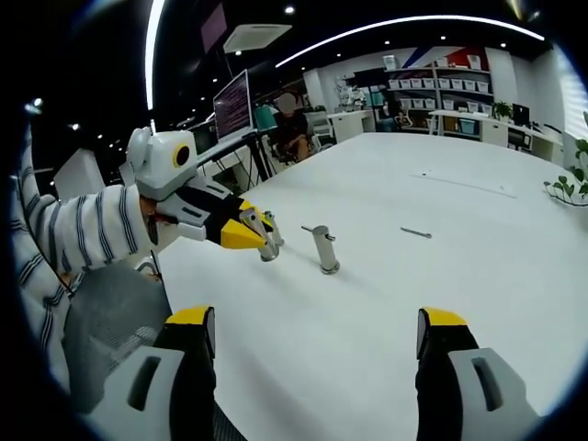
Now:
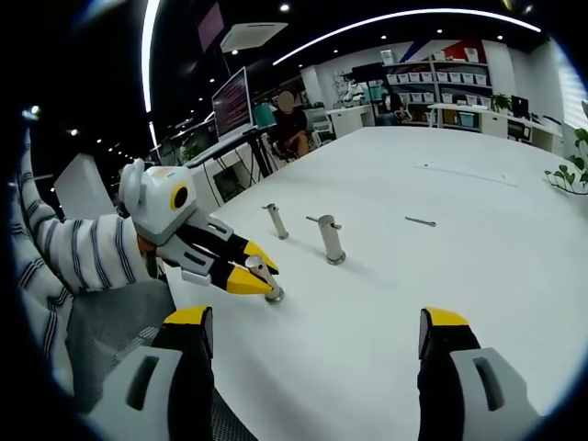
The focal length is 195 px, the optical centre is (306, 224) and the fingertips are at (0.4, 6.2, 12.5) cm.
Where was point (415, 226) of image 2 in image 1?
[410, 237]
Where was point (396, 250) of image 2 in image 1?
[390, 261]
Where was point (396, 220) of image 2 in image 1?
[392, 231]
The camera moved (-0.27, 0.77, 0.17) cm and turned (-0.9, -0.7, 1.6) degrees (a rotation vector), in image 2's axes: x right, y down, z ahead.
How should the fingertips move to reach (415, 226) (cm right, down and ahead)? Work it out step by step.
In image 1: (410, 237)
Lens distortion: too large to triangulate
Estimated depth ≈ 26.1 cm
Right of the camera ≈ 16.4 cm
Down from the camera ≈ 0.2 cm
From the fingertips = (right, down, depth) − fingertips = (16.4, 0.2, 26.1) − (0.4, 6.2, 12.5) = (16.0, -6.0, 13.6) cm
Between the fingers? no
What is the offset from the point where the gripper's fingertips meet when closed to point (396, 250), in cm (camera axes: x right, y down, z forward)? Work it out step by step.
In image 1: (390, 261)
Lens distortion: small
Without the rotation = (390, 261) rotated by (0.9, 0.7, -1.6) degrees = (394, 256)
Parallax in y = 256 − 250 = 6 px, too small to triangulate
Estimated depth ≈ 23.6 cm
Right of the camera ≈ 11.9 cm
Down from the camera ≈ 3.3 cm
From the fingertips = (right, down, depth) − fingertips = (11.9, 3.3, 23.6) − (0.4, 6.2, 12.5) = (11.5, -2.9, 11.1) cm
Between the fingers? no
